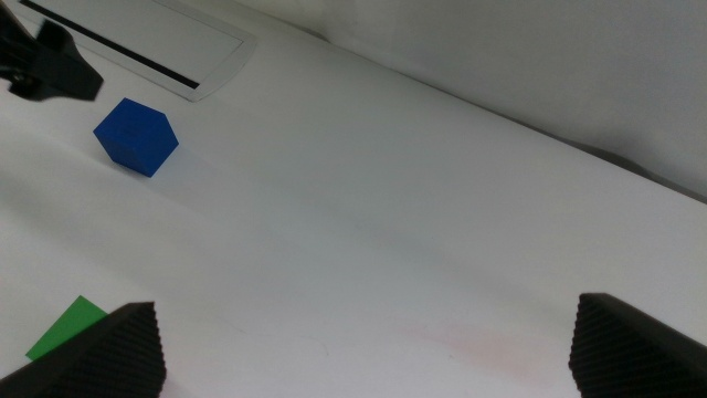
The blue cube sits 439 mm from the gripper's fingertips.
